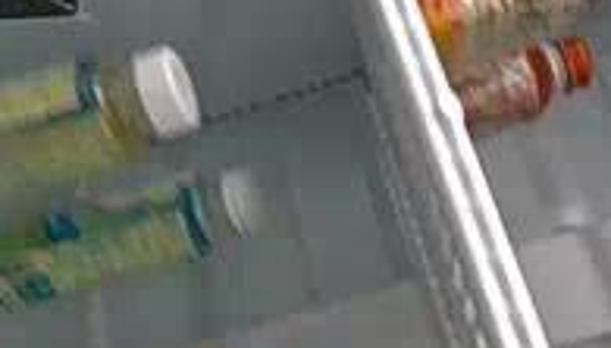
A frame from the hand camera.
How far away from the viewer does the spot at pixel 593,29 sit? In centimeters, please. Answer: around 61.9 centimeters
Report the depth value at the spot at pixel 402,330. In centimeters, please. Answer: around 53.7 centimeters
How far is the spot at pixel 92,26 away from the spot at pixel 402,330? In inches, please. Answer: around 12.8 inches
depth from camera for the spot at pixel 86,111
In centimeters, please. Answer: around 31.5 centimeters
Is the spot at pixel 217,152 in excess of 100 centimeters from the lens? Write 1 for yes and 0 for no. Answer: 0
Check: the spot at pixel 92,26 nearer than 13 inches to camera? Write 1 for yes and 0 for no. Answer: 0
